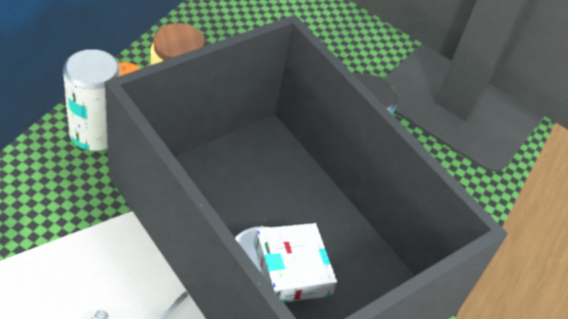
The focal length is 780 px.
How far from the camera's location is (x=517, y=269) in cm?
215.4

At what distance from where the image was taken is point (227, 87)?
97.9cm

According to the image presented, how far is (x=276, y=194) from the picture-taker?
3.291 feet

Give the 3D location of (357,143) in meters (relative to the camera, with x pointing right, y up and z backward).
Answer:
(0.089, 0.020, -0.947)

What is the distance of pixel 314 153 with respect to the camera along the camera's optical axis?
104.2 centimetres

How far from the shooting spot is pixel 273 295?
0.717m

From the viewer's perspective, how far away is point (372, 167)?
94.0cm

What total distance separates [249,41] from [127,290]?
0.325 m

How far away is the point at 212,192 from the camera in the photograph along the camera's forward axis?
991 millimetres

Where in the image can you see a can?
[89, 96]

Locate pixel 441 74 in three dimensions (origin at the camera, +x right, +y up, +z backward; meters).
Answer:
(0.239, 0.129, -1.184)

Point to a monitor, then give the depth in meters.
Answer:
[554,16], 0.974 meters

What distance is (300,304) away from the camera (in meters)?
0.906
